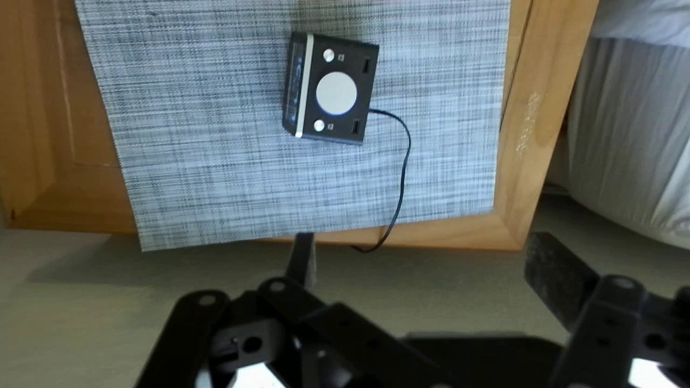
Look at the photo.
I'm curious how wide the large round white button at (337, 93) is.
Measured across, the large round white button at (337, 93) comes to 3.9 cm.

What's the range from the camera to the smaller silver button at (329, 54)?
The camera is separated from the smaller silver button at (329, 54) by 37.1 cm.

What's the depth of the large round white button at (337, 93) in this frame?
The camera is separated from the large round white button at (337, 93) by 38.2 cm.

